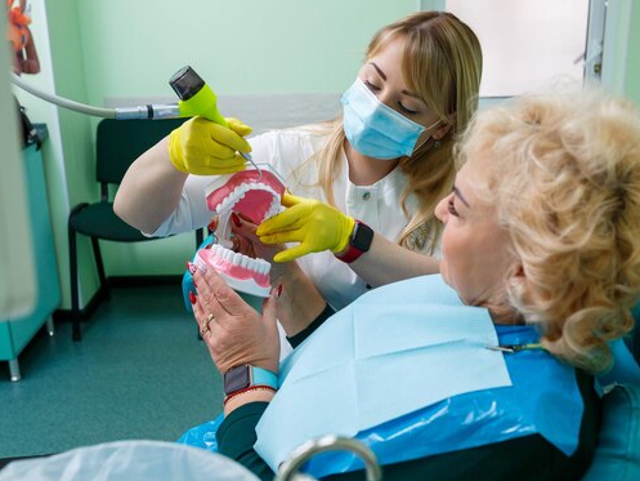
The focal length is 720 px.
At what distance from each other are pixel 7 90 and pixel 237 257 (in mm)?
830

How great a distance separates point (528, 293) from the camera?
1014 millimetres

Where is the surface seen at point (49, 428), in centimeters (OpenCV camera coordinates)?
(-99, 69, 269)

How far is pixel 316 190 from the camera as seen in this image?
1.68m

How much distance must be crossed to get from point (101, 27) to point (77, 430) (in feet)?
6.40

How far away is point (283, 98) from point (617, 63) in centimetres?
167

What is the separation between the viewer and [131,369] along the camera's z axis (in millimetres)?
3122

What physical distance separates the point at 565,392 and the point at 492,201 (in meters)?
0.29

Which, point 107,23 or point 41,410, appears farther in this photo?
point 107,23

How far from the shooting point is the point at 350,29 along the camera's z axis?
3.55 m

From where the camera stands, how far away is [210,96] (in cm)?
121

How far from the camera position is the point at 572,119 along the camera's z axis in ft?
3.25

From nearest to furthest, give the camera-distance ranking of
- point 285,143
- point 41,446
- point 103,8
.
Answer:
point 285,143 < point 41,446 < point 103,8

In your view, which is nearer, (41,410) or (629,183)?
(629,183)

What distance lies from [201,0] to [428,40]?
2304 mm

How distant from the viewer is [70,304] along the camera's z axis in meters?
3.52

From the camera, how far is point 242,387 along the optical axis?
1.21 metres

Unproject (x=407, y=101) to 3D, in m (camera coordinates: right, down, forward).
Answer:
(0.19, -0.30, 1.57)

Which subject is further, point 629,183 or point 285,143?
point 285,143

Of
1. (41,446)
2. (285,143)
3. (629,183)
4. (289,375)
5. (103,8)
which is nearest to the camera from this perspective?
(629,183)

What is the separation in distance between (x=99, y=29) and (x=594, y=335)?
3178 millimetres

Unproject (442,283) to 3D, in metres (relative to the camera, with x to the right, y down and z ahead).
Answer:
(0.22, 0.07, 1.27)

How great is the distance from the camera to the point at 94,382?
3.02 meters
